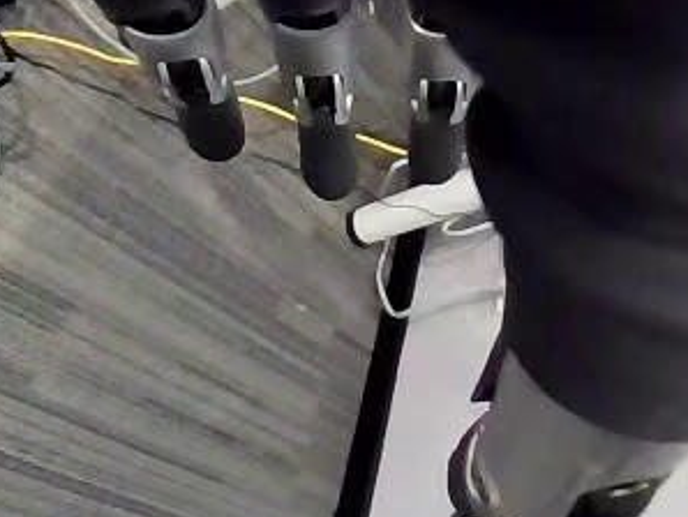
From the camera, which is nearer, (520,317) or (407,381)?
(520,317)

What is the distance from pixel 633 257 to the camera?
0.191 feet

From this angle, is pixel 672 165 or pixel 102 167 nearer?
pixel 672 165

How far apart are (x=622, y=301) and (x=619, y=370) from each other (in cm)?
1.0

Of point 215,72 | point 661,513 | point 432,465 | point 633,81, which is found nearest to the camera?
point 633,81

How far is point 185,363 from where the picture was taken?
2.516 ft

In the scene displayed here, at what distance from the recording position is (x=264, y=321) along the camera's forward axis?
85.6cm

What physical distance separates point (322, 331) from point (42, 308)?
349mm

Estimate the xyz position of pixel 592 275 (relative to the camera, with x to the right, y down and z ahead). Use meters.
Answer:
(0.022, 0.002, 0.061)

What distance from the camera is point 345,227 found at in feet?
3.32

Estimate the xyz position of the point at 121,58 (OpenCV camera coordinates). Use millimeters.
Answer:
(-250, -225, 825)

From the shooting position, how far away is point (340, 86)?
165 mm

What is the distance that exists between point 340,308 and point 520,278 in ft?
2.91

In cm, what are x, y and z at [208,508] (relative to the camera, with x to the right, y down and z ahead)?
(-13.9, 26.3, 73.7)

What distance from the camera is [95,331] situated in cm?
70.9

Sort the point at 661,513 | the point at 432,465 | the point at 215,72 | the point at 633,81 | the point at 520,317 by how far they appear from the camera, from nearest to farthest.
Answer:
the point at 633,81 → the point at 520,317 → the point at 215,72 → the point at 661,513 → the point at 432,465

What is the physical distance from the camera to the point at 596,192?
0.188 ft

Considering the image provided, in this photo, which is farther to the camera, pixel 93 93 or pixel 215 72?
pixel 93 93

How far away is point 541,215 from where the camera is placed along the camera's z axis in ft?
0.20

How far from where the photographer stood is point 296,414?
85.0 centimetres

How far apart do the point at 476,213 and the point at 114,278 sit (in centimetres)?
49.9

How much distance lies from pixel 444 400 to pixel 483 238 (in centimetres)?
23.4

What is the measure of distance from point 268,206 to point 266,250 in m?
0.06
